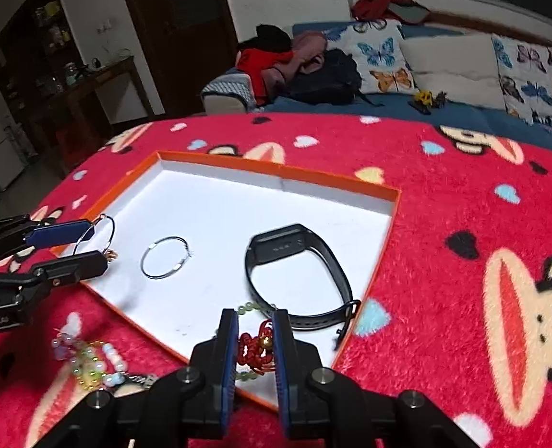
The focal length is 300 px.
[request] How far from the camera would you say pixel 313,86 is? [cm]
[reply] 127.5
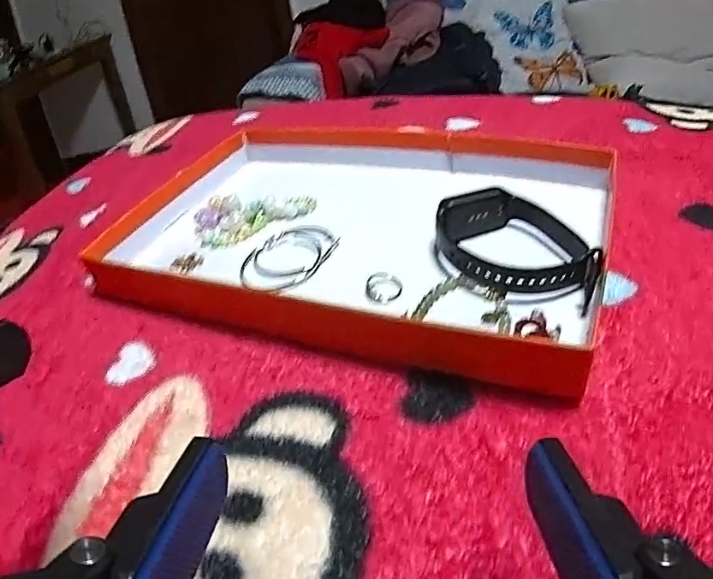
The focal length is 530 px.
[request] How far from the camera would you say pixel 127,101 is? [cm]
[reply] 243.9
